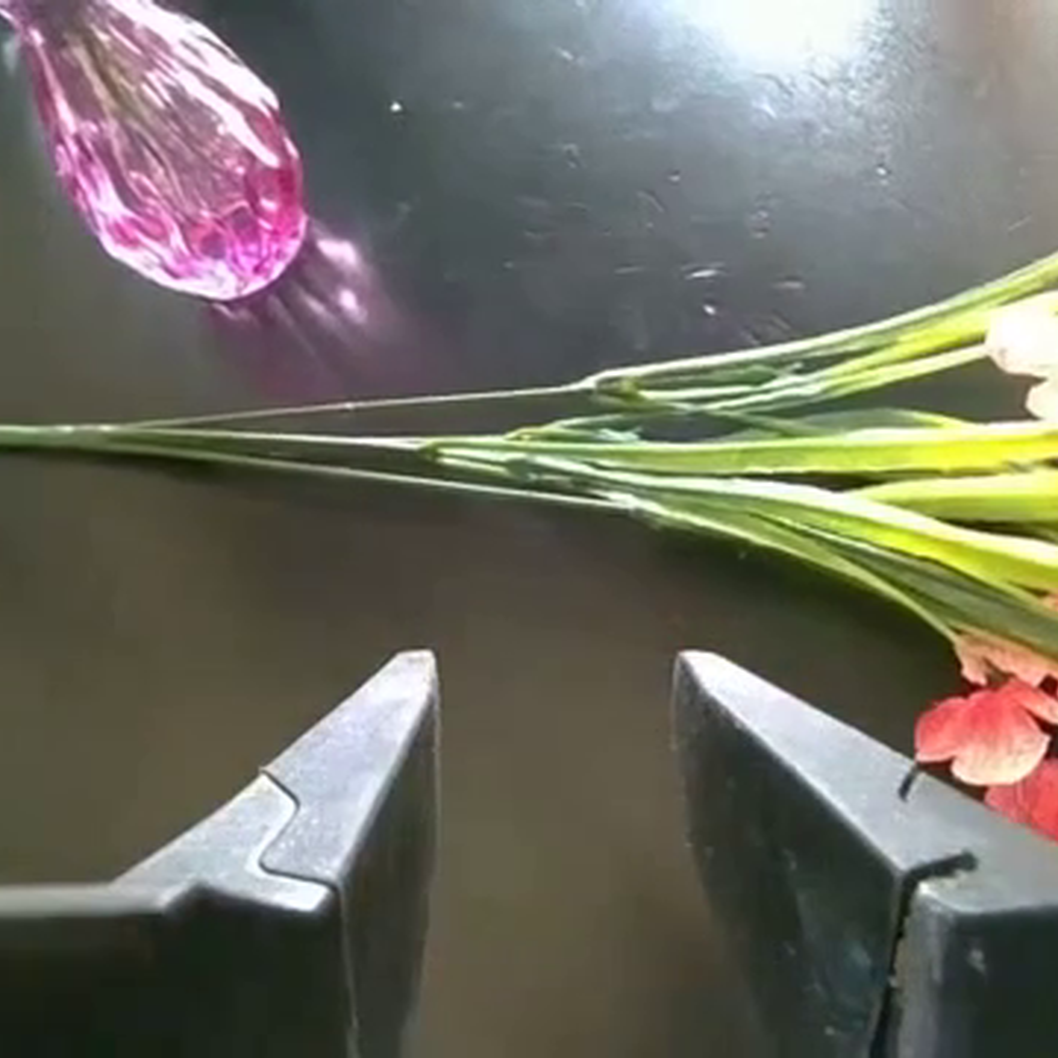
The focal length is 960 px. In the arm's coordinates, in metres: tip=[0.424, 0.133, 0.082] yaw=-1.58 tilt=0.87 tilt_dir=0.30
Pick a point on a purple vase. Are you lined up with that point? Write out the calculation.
Purple vase: at (163, 127)
Spot straight below the gripper: (688, 814)
Error right in the image ≈ -0.099 m
Error up in the image ≈ 0.151 m
Image right, in the arm's axes = (cos(yaw), sin(yaw)) = (cos(-1.58), sin(-1.58)) = (-0.009, -1.000)
Image up, in the arm's axes = (-sin(yaw), cos(yaw)) = (1.000, -0.009)
Move = error right * image right + error up * image up = -0.099 * (-0.009, -1.000) + 0.151 * (1.000, -0.009) = (0.152, 0.098) m
New position = tip + move = (0.424, 0.133) + (0.152, 0.098) = (0.576, 0.231) m
Distance to move = sqrt(0.152^2 + 0.098^2) = 0.181 m
Lined up (within 0.02 m)? 0.181 >= 0.02, so no
